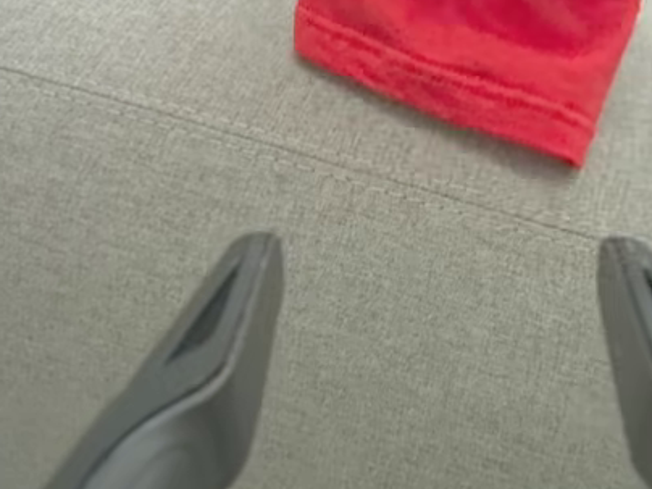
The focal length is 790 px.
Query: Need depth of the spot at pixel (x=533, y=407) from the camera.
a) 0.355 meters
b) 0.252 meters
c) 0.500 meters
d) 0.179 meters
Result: b)
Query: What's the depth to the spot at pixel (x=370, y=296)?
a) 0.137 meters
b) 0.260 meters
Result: b)
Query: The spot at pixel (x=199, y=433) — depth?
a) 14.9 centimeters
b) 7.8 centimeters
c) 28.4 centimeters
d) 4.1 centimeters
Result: b)
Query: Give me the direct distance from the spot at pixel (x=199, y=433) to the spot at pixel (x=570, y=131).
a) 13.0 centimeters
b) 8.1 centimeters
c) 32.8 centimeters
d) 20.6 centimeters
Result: d)
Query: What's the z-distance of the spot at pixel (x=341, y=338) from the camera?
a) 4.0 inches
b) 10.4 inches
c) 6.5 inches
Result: b)
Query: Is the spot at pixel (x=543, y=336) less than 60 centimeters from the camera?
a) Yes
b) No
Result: a)
